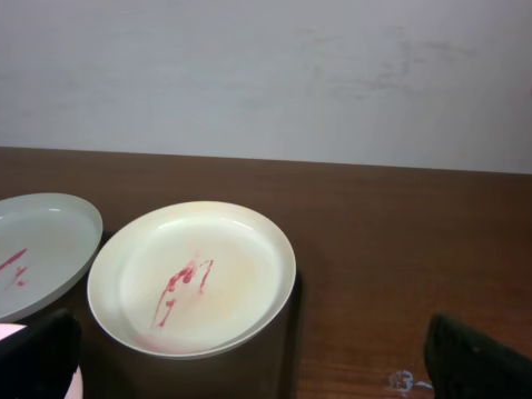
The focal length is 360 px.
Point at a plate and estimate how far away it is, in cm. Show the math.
Location: (193, 276)
Endpoints: (88, 280), (294, 280)
Size in pixels = 294 - 88 = 206 px
True size ≈ 18.2 cm
Distance from the camera = focal length * true size / size in pixels = 360 * 18.2 / 206 = 31.8 cm
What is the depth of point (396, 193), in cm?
52.6
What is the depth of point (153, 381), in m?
0.263
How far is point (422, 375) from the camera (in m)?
0.269
